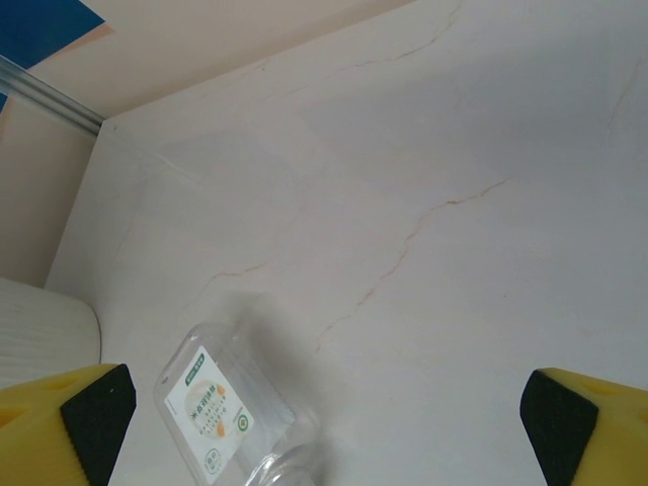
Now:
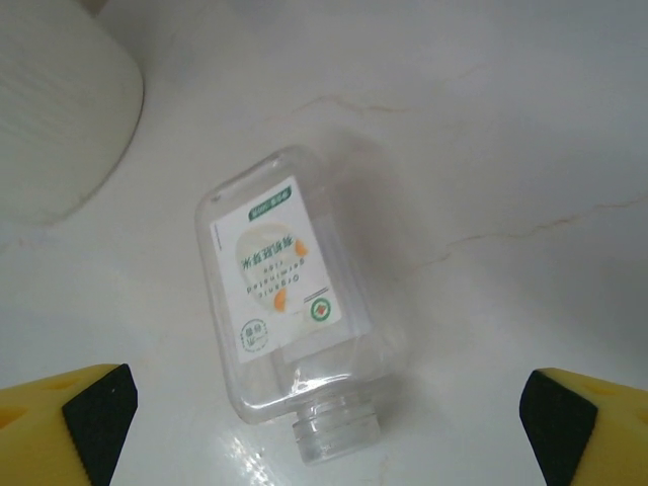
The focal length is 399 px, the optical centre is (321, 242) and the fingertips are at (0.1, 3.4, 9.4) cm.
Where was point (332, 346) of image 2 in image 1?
[255, 443]
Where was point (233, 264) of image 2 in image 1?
[186, 420]
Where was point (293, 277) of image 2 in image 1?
[222, 410]
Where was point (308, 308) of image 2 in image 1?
[236, 425]
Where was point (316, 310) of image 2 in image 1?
[241, 424]
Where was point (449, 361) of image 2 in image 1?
[345, 416]
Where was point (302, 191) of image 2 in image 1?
[209, 352]
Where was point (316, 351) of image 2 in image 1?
[248, 451]
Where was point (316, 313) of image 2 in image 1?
[241, 426]
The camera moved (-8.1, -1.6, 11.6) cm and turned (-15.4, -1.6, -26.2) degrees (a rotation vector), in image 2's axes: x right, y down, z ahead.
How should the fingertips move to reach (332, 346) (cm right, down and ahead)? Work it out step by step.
Same point in image 1: (255, 443)
Lens distortion: small
Without the rotation = (255, 443) rotated by (15.4, 1.6, 26.2) degrees = (219, 283)
Shift in x = 219 - 332 = -113 px
Pixels from centre = 219 - 321 = -102 px
Depth = (focal length * move right - pixels from centre * move ahead) / shift = (399 * (-8.1) - (-102) * 11.6) / (-113) = (-3231.9 - (-1183.2)) / (-113) = -2048.7 / (-113) = 18.1 cm
Right of the camera = (x - centre x) * depth / focal length = (332 - 321) * 18.1 / 399 = 0.5 cm
Down from the camera = (y - centre y) * depth / focal length = (346 - 242) * 18.1 / 399 = 4.7 cm
From the fingertips = (right, down, depth) - fingertips = (0.5, 4.7, 18.1) - (0.1, 3.4, 9.4) = (0.4, 1.3, 8.7) cm
Is that point where the fingertips would close? no
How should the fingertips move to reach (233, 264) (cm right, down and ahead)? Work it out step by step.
Same point in image 1: (186, 420)
Lens distortion: small
Without the rotation = (186, 420) rotated by (15.4, 1.6, 26.2) degrees = (168, 237)
Shift in x = 168 - 233 = -65 px
Pixels from centre = 168 - 321 = -153 px
Depth = (focal length * move right - pixels from centre * move ahead) / shift = (399 * (-8.1) - (-153) * 11.6) / (-65) = (-3231.9 - (-1774.8)) / (-65) = -1457.1 / (-65) = 22.4 cm
Right of the camera = (x - centre x) * depth / focal length = (233 - 321) * 22.4 / 399 = -4.9 cm
Down from the camera = (y - centre y) * depth / focal length = (264 - 242) * 22.4 / 399 = 1.2 cm
From the fingertips = (right, down, depth) - fingertips = (-4.9, 1.2, 22.4) - (0.1, 3.4, 9.4) = (-5.0, -2.2, 13.0) cm
Is that point where the fingertips would close? no
